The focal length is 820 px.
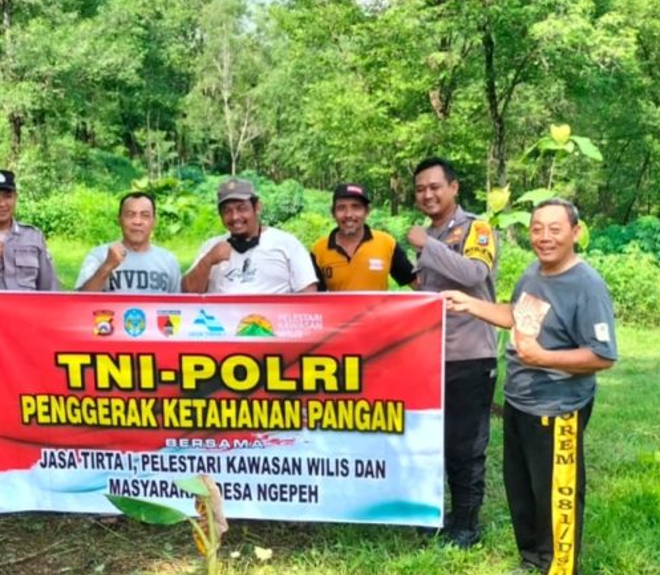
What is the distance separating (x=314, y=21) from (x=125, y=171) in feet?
56.2

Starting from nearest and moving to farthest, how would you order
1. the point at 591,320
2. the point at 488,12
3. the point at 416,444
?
the point at 591,320 < the point at 416,444 < the point at 488,12

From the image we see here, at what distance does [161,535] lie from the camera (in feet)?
13.5

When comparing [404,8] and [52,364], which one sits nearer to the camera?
[52,364]

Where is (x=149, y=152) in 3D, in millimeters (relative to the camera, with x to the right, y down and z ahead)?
(-8183, -6126, 36685)

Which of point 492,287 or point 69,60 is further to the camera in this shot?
point 69,60

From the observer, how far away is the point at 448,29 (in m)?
17.2

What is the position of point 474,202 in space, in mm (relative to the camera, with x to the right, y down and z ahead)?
(6194, -3643, 36334)

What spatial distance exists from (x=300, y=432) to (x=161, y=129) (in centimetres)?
4230

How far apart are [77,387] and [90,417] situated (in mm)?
168

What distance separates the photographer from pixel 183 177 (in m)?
34.9

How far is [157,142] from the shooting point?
36927 millimetres

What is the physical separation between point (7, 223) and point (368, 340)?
1.93 metres

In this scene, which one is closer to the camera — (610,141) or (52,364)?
(52,364)

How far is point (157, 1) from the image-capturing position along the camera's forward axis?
40555 mm

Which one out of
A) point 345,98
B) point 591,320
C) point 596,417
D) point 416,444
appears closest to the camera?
point 591,320

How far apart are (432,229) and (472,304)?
543 millimetres

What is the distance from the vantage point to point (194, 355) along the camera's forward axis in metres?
3.92

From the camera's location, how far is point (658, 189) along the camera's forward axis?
3183 cm

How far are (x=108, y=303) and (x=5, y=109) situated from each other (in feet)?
59.2

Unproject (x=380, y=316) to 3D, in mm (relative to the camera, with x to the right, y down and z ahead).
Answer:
(231, 138, 3837)

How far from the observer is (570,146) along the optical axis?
425 cm

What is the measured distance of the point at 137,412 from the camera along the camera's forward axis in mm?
3956
